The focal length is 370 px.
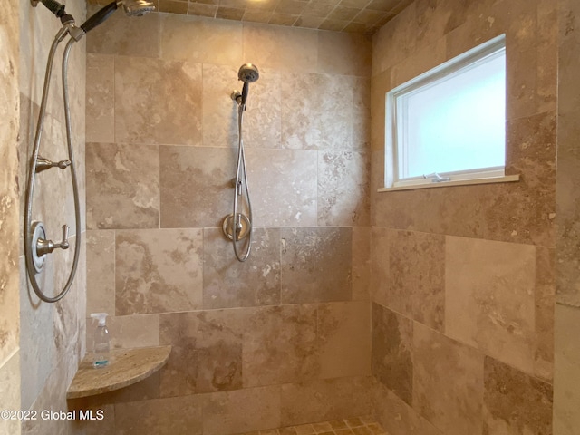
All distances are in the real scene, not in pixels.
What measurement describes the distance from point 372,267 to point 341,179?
579mm

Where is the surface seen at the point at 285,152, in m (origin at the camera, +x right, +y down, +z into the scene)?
(-0.02, -0.38, 2.19)

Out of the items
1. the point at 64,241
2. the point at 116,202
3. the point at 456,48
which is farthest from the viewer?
the point at 116,202

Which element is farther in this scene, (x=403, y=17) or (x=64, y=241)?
(x=403, y=17)

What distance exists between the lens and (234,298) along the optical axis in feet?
7.02

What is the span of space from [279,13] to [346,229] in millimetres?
1277

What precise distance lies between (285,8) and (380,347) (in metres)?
1.98

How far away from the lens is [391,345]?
2117 mm

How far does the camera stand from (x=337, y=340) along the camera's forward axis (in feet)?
7.50

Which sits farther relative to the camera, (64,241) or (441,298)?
(441,298)

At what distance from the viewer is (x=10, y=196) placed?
511mm

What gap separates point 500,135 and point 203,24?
1610 millimetres

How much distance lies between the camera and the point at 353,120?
2.29m

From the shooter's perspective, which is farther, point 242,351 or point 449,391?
point 242,351

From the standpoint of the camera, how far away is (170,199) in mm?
2037

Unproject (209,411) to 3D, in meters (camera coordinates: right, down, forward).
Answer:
(-0.45, 1.09, 2.10)

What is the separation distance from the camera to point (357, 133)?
2.30m

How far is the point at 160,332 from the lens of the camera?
204cm

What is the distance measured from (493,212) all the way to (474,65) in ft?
2.25

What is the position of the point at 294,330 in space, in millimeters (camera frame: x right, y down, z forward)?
(30, 673, 2225)

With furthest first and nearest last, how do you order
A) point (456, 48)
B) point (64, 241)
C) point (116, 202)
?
point (116, 202) → point (456, 48) → point (64, 241)

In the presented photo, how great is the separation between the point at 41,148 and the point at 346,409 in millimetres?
2120

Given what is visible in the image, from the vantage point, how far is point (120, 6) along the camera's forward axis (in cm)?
144
